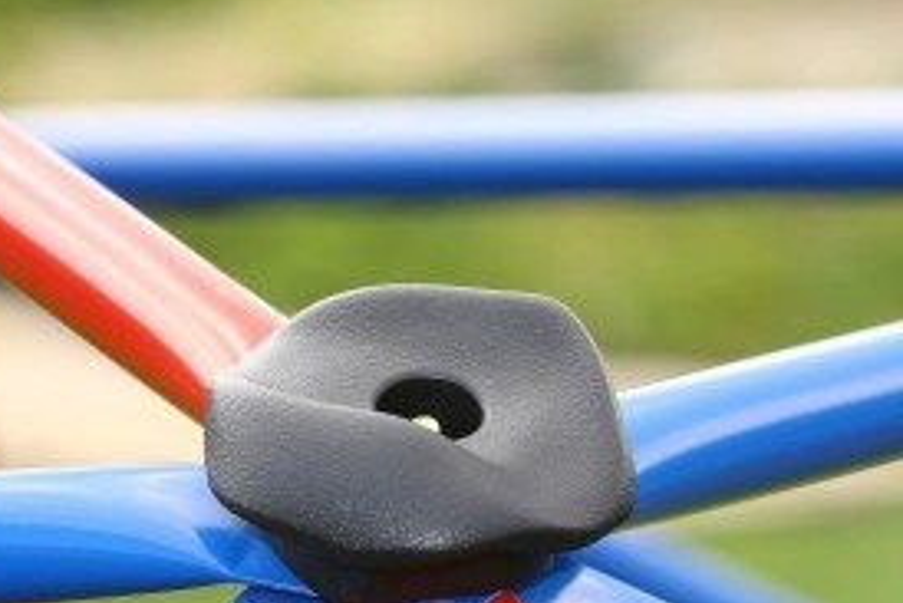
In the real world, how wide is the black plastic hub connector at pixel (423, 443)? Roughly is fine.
82 millimetres
